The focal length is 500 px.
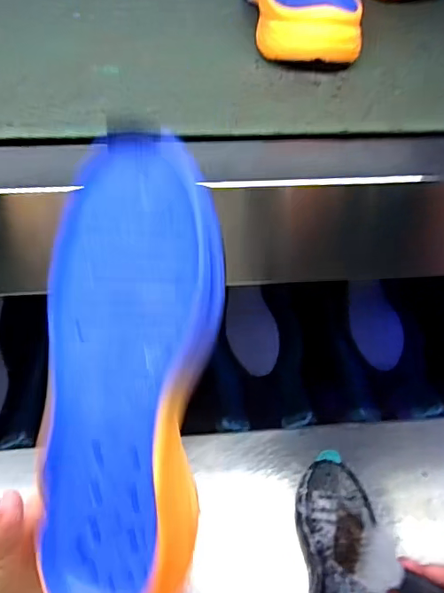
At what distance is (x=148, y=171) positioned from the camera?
9.78 inches

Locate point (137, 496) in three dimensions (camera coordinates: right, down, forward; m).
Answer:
(-0.043, 0.102, 0.254)

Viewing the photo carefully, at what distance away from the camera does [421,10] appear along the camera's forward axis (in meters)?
0.468

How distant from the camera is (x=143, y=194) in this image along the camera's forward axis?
253 millimetres

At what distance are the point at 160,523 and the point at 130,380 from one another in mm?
71

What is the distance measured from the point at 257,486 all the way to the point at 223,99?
460mm

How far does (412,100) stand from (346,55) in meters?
0.060

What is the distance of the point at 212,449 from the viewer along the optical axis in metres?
0.626

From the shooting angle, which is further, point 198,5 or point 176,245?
point 198,5

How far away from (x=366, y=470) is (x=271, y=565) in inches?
6.40

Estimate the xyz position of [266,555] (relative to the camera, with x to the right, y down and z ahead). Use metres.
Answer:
(0.052, 0.305, 0.592)

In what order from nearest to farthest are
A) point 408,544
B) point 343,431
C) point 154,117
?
point 154,117, point 408,544, point 343,431

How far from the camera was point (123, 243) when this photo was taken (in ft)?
0.865

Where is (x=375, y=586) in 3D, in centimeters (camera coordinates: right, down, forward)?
(9.1, 17.2, 29.9)

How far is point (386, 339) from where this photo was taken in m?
0.767

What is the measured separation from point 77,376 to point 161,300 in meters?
0.065

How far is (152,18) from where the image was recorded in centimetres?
42.6

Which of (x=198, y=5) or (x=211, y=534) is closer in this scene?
(x=198, y=5)

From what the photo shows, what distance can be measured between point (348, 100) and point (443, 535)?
496mm

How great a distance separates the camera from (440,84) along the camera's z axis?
0.378 meters

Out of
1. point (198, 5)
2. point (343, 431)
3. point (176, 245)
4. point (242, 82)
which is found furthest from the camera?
point (343, 431)

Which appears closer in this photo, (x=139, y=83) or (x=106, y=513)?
(x=106, y=513)

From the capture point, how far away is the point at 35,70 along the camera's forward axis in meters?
0.369
